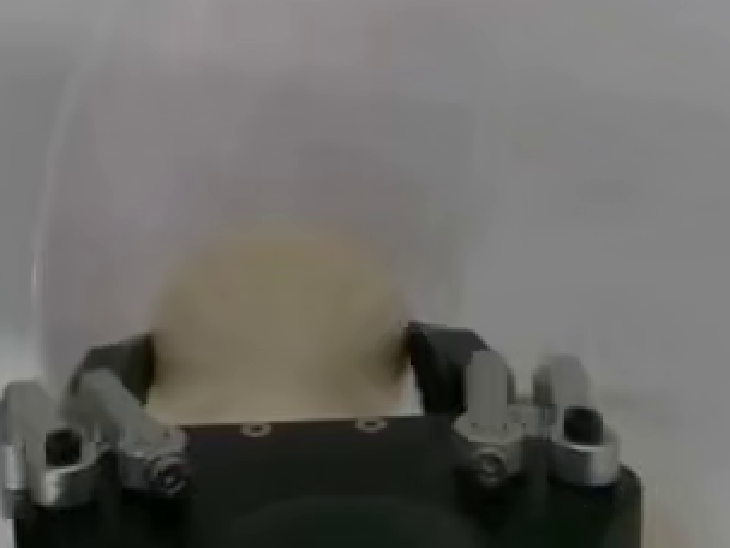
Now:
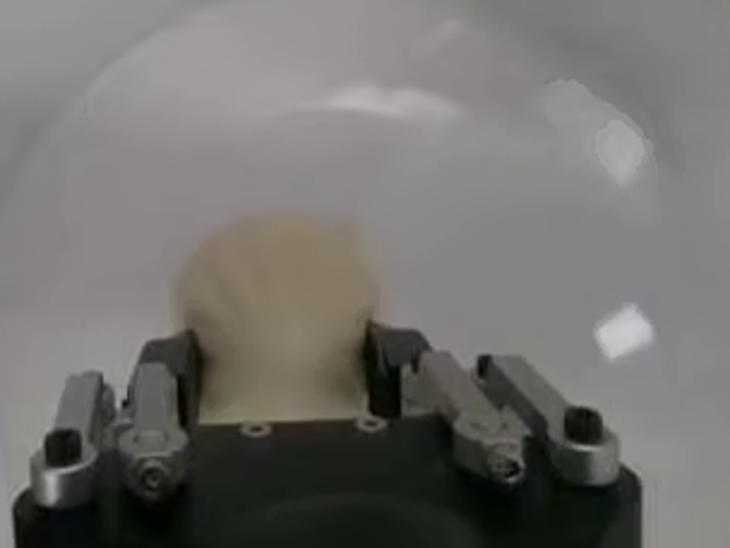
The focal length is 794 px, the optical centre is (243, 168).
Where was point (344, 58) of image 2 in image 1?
out of view
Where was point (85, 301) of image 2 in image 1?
[177, 245]
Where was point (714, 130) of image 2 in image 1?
out of view
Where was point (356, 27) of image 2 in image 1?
out of view
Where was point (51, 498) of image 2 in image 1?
on the gripper
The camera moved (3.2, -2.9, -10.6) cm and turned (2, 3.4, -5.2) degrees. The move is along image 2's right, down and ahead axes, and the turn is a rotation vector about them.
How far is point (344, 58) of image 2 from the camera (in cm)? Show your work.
Match in image 1: out of view, so can't triangulate
Depth ≈ 36.0 cm
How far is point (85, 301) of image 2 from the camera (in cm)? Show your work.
Match in image 1: (177, 245)
Lens distortion: small
Without the rotation = (177, 245) rotated by (-2, -3.4, 5.2) degrees = (121, 265)
Shift in x = 121 - 85 = 36 px
Pixels from centre = 121 - 243 = -122 px
Depth = (focal length × move right - pixels from centre × move ahead) / shift = (794 × 3.2 - (-122) × (-10.6)) / 36 = (2540.8 - 1293.2) / 36 = 1247.6 / 36 = 34.7 cm
